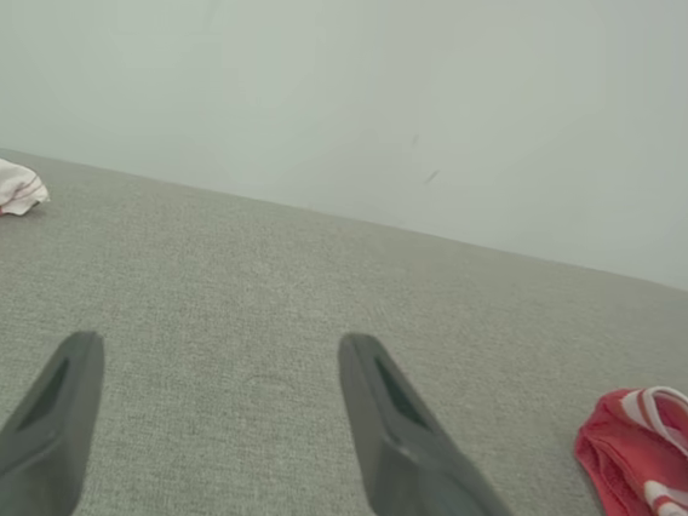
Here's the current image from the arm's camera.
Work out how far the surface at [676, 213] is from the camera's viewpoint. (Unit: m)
~0.768 metres.
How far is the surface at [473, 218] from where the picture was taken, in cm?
~72.4 centimetres.
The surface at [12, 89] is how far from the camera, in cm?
~56.3 centimetres.
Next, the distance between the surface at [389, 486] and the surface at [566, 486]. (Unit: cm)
~21.1 centimetres.
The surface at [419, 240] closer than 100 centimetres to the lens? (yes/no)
Yes.
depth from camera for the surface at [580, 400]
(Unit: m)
~0.326 metres.
